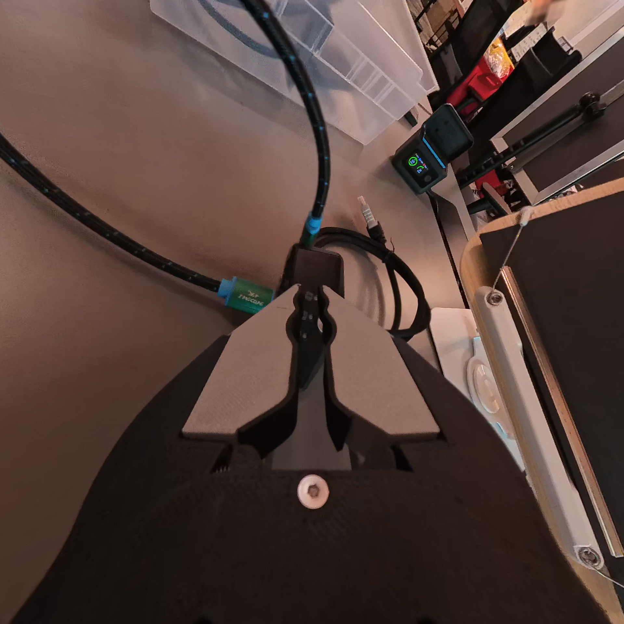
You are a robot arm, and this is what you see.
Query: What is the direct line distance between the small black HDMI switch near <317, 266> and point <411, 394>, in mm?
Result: Roughly 112 millimeters.
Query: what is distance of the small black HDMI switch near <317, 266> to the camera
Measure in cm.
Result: Looks like 17.0 centimeters.
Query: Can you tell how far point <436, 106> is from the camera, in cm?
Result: Somewhere near 200.9 centimeters.
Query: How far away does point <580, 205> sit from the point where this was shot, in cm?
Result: Maybe 21.9 centimeters.
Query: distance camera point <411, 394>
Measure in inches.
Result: Somewhere near 2.9 inches.
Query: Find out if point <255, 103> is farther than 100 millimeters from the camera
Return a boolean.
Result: True
